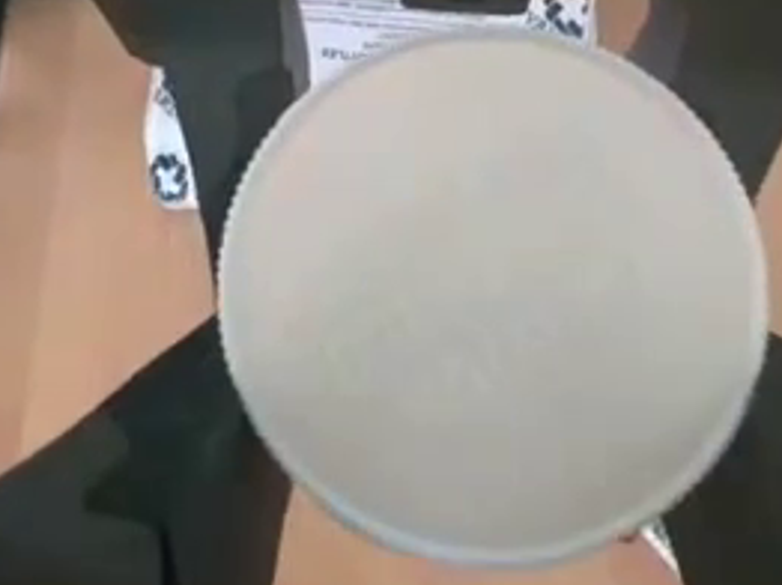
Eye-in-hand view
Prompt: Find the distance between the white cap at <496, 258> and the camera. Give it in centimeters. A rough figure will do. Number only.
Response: 8

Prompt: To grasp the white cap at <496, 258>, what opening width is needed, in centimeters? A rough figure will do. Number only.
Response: 4

